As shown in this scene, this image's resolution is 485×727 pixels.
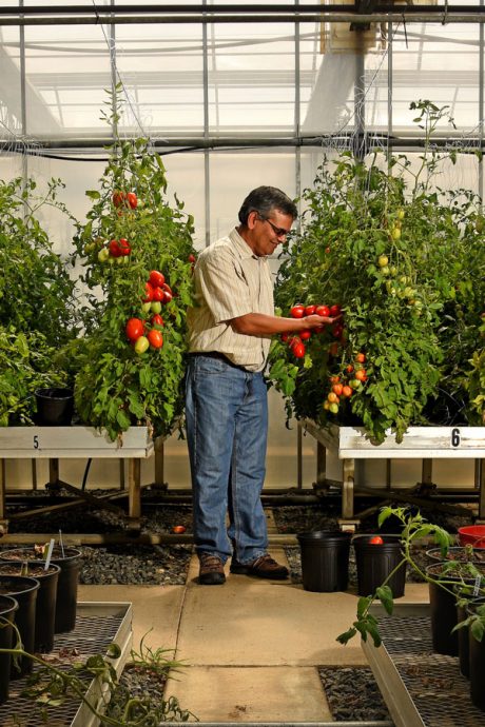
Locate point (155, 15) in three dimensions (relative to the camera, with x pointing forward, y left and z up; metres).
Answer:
(6.68, 0.60, 2.39)

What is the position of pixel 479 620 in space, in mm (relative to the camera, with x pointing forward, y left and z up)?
(2049, -498, -541)

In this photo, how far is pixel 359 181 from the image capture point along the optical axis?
5.28m

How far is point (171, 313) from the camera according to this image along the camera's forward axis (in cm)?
477

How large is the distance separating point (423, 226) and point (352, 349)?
80 cm

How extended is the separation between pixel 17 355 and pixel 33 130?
9.33ft

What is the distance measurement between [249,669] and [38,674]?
1102 millimetres

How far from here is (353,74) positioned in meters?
7.35

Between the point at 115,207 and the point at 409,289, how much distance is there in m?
1.51

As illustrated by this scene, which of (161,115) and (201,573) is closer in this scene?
(201,573)

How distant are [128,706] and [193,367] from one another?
2319 millimetres

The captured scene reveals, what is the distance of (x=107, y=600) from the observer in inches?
161

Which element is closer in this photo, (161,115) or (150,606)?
(150,606)

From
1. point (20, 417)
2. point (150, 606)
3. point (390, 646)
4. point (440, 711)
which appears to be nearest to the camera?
point (440, 711)

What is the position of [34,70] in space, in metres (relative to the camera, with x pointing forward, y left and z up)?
(7.38, 1.58, 2.23)

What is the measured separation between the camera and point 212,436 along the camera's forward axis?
14.2ft

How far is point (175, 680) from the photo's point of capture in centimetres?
306

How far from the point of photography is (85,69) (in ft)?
24.2

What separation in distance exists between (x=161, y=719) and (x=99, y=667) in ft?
1.48

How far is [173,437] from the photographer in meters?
7.11

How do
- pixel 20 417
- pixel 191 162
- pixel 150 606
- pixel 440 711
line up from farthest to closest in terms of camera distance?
pixel 191 162, pixel 20 417, pixel 150 606, pixel 440 711

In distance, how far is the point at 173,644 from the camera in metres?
3.48
